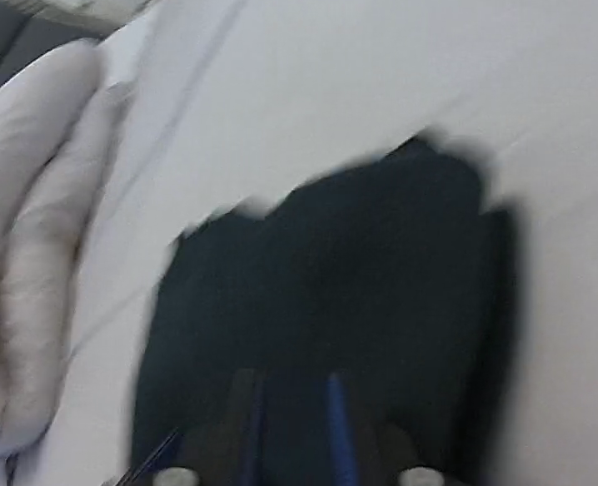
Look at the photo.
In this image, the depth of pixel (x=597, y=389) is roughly 12.2cm.
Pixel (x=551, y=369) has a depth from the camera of 13.7cm.
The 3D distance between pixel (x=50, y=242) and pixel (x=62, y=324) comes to 15.4cm.
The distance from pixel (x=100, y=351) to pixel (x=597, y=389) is 53.2cm.
